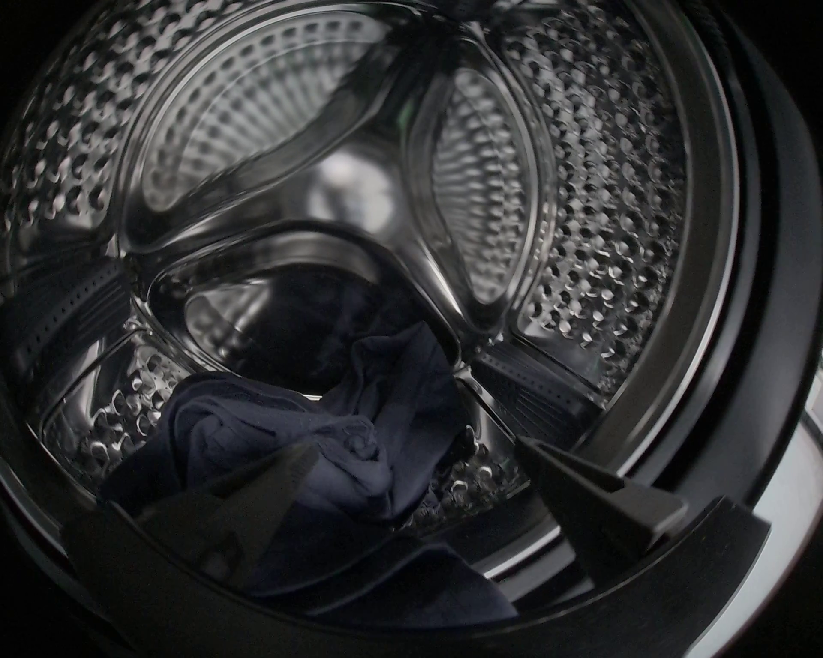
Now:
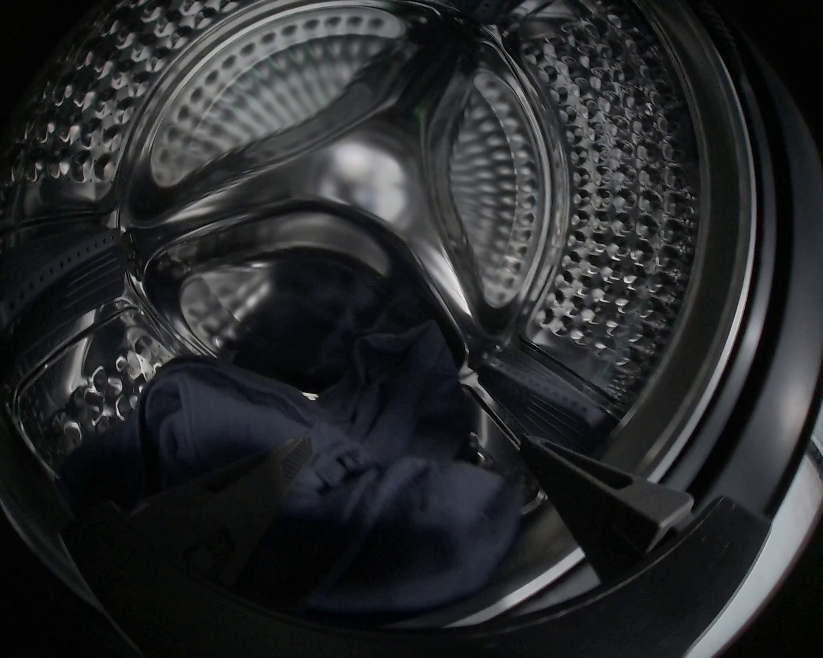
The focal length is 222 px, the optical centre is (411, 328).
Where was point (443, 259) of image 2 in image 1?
[428, 262]
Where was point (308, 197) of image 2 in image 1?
[300, 217]
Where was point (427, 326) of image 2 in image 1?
[419, 327]
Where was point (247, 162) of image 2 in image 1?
[240, 181]
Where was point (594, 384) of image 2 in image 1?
[580, 375]
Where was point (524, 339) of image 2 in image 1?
[515, 332]
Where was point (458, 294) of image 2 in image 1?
[446, 294]
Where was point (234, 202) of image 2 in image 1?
[229, 221]
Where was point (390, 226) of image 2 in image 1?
[376, 238]
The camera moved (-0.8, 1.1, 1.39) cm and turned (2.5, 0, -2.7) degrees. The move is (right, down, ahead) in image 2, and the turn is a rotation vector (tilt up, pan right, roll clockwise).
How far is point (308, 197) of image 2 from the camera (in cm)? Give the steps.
Same point in image 1: (300, 217)
Lens distortion: too large to triangulate
Depth by eye ≈ 15.4 cm
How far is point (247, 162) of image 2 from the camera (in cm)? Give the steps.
Same point in image 1: (240, 181)
Lens distortion: too large to triangulate
Depth by eye ≈ 12.5 cm
